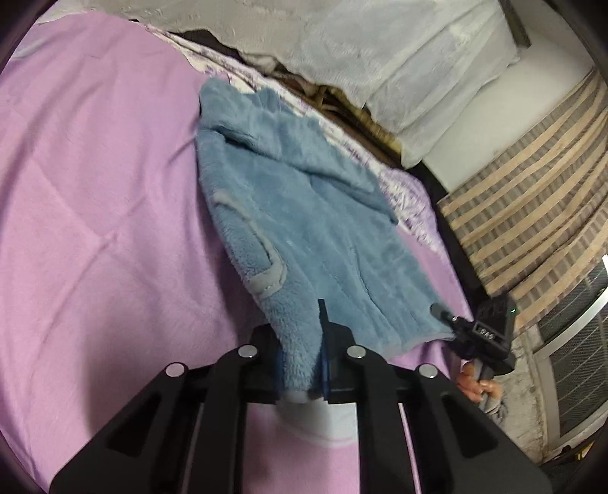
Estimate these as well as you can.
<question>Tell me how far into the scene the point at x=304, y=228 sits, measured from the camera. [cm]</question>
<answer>I'd estimate 20.3 centimeters.</answer>
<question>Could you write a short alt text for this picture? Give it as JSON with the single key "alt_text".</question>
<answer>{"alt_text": "Black gripper jaws holding the edge of a soft blue cloth spread on a pinkish-purple sheet, with a second gripper at the far side."}</answer>
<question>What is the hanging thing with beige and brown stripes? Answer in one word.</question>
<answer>Curtain</answer>
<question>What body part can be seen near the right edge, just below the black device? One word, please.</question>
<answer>Hand</answer>
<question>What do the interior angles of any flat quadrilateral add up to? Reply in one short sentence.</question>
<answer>They add up to 360 degrees.</answer>
